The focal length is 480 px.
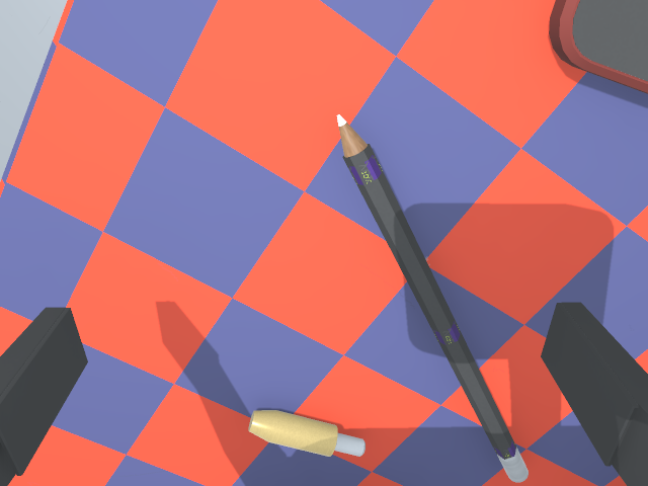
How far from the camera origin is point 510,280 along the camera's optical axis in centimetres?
13.5

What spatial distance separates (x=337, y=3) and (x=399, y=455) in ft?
0.47

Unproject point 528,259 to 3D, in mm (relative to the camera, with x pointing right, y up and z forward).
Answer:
(57, -5, 132)

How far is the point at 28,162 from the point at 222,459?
0.375 feet

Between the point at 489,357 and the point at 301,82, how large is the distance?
0.10 metres

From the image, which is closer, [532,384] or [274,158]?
[274,158]

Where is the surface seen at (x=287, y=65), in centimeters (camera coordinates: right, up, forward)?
(-0.8, 4.0, 10.8)

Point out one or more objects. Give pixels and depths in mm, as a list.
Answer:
- pencil (428, 294): 129 mm
- plug (303, 433): 150 mm

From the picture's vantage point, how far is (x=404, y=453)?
0.17 m

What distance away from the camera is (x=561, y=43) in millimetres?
101

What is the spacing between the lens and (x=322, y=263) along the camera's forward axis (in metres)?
0.13

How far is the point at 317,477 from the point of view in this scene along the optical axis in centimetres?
17.2

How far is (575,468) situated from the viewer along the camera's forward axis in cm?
17.2

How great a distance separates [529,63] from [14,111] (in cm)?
108.5

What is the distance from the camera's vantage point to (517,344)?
14.6 cm

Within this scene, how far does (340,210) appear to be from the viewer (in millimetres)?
125
